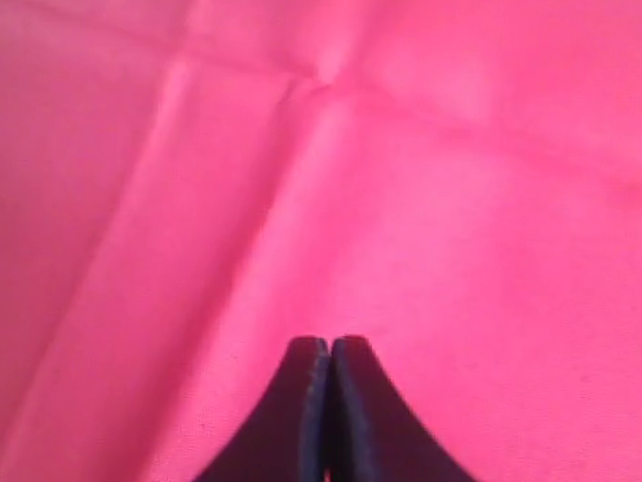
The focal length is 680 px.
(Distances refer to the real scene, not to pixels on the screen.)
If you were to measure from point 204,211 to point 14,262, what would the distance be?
0.255 ft

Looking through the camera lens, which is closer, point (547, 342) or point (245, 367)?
point (547, 342)

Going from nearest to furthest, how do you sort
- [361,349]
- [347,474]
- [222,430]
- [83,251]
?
[347,474] < [361,349] < [222,430] < [83,251]

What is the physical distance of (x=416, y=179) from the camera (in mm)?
224

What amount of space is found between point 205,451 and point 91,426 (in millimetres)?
43

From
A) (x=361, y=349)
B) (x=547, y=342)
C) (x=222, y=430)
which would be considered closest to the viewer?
(x=361, y=349)

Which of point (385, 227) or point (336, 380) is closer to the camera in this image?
point (336, 380)

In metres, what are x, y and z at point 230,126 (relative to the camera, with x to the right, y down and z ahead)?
(-0.032, -0.041, 0.242)

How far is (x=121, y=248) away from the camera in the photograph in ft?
0.81

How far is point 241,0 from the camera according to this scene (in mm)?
250

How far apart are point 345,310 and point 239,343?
0.125 feet

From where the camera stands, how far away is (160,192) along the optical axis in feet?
0.80

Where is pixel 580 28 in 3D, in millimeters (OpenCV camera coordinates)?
(82, -67, 211)

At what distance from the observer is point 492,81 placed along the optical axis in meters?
0.22

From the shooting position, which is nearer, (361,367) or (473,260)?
(361,367)

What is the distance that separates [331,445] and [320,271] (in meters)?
0.12

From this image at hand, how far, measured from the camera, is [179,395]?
234mm

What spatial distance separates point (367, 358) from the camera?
0.351 feet

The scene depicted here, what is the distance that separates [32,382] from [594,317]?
7.53 inches

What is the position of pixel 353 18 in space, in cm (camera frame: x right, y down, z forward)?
(1.2, -7.9, 23.8)

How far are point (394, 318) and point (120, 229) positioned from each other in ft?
0.34

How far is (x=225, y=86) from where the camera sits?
244 millimetres

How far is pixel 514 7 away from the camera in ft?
0.71
